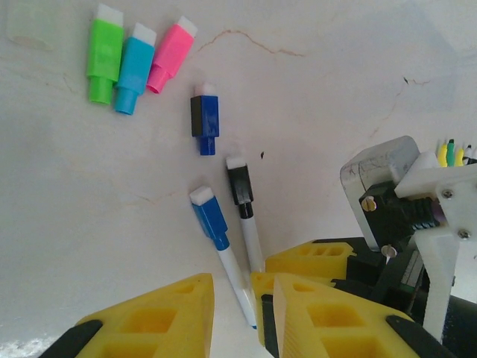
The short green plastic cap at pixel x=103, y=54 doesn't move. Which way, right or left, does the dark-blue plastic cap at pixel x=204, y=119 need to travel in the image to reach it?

left

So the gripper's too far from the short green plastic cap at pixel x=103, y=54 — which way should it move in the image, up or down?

up

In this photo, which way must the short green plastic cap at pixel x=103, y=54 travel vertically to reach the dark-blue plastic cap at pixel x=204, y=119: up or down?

down

